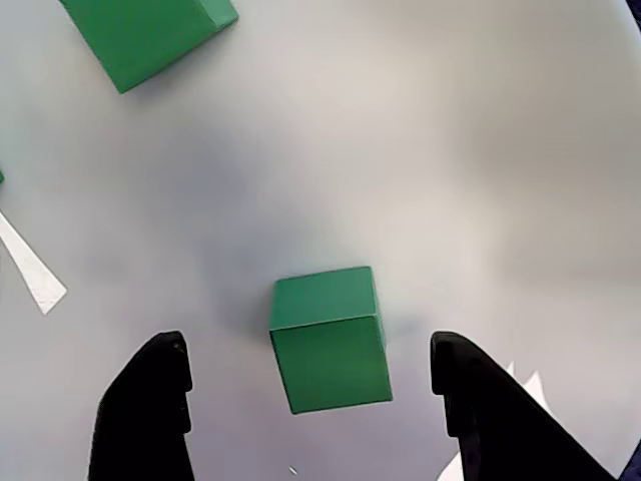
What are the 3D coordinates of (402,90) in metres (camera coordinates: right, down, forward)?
(0.009, -0.031, 0.112)

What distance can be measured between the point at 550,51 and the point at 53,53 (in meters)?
0.119

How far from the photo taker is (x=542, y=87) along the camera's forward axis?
0.109m

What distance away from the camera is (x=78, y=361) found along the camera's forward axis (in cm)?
14.9

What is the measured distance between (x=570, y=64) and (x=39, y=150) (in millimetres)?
133

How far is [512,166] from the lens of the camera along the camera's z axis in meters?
0.117

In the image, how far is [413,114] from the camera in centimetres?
11.4

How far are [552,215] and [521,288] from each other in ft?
0.064

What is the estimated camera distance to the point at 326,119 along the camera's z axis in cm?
11.5

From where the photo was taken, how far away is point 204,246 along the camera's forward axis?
13.0cm

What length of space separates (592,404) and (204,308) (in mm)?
113

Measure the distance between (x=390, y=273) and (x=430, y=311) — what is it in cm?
1.4

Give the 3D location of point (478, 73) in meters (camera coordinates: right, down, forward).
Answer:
(0.025, -0.034, 0.109)

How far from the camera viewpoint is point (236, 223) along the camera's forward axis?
0.127 meters

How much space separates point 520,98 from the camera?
11.0cm

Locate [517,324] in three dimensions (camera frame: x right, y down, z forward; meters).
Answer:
(0.039, 0.022, 0.132)

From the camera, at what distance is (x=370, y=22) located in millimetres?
107

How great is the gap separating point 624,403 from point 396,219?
0.092m
